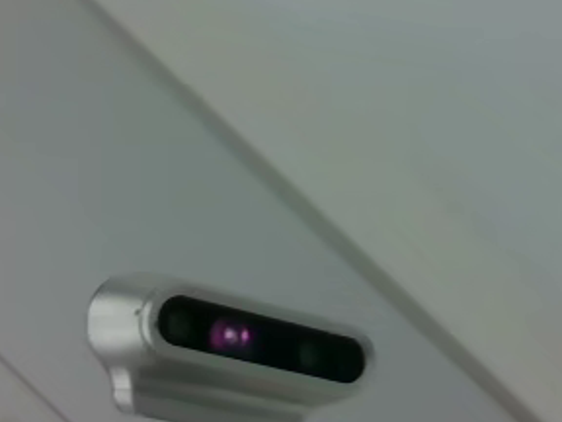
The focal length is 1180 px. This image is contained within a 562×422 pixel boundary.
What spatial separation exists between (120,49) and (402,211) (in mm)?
452

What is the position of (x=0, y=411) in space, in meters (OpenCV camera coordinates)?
(-0.312, 0.223, 1.349)

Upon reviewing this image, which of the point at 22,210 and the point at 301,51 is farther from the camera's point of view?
the point at 22,210

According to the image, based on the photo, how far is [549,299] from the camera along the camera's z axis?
0.94m

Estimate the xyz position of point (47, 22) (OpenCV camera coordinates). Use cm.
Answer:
(-26.4, -21.4, 135.3)

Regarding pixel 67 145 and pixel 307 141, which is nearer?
pixel 307 141

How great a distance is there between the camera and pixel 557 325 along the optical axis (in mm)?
975

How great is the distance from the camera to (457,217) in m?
0.95

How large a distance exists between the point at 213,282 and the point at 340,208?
19.9cm

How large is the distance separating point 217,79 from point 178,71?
0.403 feet

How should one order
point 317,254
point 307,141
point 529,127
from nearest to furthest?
point 529,127
point 307,141
point 317,254

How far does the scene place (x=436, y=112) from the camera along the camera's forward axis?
0.81 metres

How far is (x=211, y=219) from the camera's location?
1341mm

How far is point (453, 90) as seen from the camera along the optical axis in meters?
0.76

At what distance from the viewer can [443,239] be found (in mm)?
1025

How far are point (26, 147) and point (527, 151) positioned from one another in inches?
29.52

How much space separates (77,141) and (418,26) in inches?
27.51

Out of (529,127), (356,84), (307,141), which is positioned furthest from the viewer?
(307,141)

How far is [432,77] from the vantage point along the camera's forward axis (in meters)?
0.77

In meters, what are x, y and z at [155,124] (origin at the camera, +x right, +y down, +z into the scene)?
(-0.143, -0.099, 1.345)

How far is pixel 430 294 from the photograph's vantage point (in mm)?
1226

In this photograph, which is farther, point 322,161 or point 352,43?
point 322,161

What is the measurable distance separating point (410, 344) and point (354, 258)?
0.380 feet
